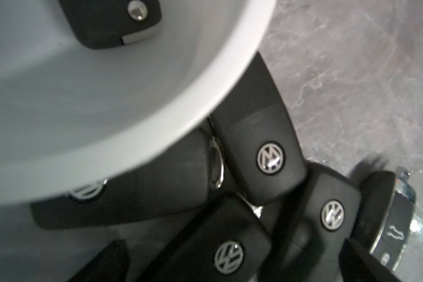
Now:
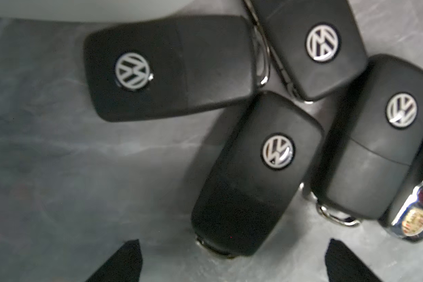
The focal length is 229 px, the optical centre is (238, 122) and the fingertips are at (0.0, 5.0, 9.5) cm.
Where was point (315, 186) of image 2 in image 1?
out of view
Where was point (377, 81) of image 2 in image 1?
[313, 191]
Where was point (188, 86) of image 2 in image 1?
[142, 197]
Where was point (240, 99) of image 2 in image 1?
[193, 206]
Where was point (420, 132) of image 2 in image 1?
[347, 232]
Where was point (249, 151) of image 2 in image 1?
[201, 258]
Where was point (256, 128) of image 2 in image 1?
[209, 235]
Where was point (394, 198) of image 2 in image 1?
out of view
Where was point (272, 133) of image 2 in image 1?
[224, 240]
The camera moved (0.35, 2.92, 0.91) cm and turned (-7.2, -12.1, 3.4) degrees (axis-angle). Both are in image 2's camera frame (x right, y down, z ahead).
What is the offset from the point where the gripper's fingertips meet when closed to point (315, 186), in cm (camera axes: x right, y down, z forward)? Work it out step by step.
Match in image 1: out of view, so can't triangulate
Estimated depth ≈ 9.6 cm
Right of the camera ≈ 3.2 cm
Down from the camera ≈ 2.5 cm
Offset = (right, down, depth) − fingertips = (3.2, 2.5, 9.6) − (0.0, 5.0, 9.5) = (3.2, -2.5, 0.1) cm
Is that point where the fingertips would close? no
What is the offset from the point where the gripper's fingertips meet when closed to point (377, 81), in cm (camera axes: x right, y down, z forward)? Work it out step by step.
Match in image 1: (313, 191)
Lens distortion: small, but non-square pixels can throw off triangulation
Estimated depth ≈ 9.2 cm
Right of the camera ≈ 5.6 cm
Down from the camera ≈ -1.5 cm
Offset = (right, down, depth) − fingertips = (5.6, -1.5, 9.2) − (0.0, 5.0, 9.5) = (5.6, -6.5, -0.3) cm
Is that point where the fingertips would close? no
